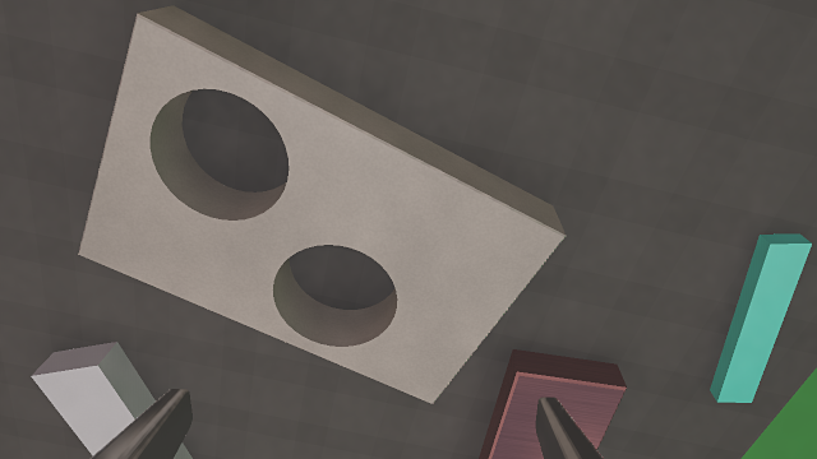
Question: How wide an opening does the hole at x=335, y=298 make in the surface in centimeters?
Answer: around 3.6 centimetres

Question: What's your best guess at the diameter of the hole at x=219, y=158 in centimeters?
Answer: around 3.5 centimetres

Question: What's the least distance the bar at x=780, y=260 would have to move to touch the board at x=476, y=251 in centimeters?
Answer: around 6.1 centimetres

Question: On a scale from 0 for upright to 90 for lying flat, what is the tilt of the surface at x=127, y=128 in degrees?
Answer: around 90 deg

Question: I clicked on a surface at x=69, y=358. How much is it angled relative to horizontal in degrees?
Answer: around 90 deg

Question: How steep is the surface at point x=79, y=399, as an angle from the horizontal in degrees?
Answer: around 0 deg

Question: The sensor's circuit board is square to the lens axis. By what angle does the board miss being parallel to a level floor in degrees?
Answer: around 29 deg

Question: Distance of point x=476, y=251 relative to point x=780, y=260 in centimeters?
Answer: around 9.0 centimetres

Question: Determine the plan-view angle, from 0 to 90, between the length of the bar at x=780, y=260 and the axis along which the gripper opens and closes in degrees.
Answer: around 86 deg

